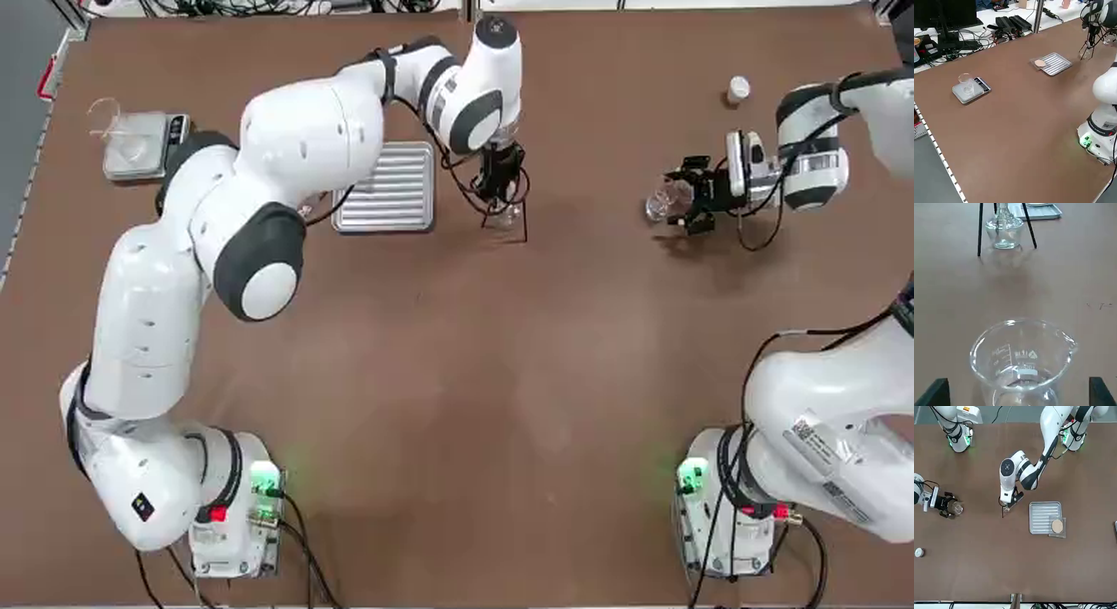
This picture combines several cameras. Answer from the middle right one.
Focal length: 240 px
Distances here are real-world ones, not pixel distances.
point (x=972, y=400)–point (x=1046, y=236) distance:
431 millimetres.
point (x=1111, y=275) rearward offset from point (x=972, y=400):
164 millimetres.
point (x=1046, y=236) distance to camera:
542 millimetres.
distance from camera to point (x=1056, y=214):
658 millimetres.
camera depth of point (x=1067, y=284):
345 millimetres.
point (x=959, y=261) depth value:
443 millimetres.
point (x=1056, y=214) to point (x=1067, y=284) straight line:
388 millimetres.
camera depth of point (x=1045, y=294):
327 millimetres.
